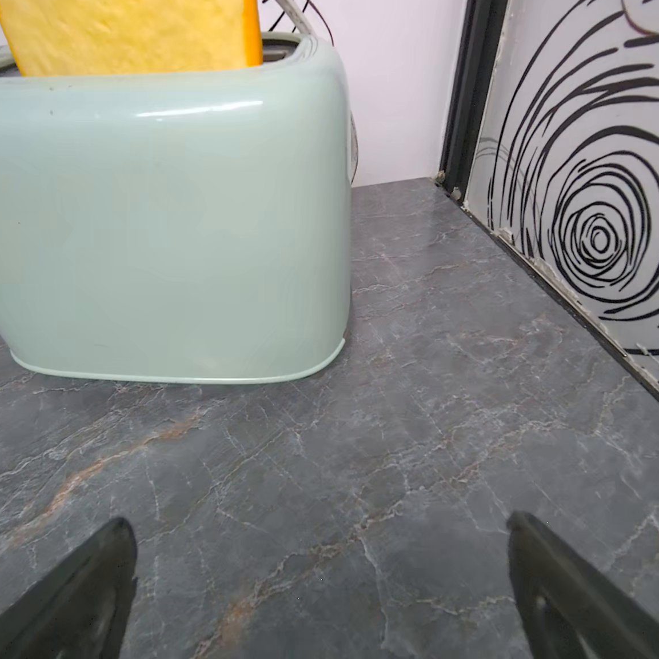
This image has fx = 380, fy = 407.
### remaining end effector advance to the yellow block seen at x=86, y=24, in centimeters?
Still 13.0 cm.

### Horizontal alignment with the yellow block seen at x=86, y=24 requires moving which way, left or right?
Confirmed: left.

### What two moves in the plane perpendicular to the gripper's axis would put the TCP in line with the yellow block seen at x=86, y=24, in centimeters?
It's 9.9 cm to the left and 11.7 cm up.

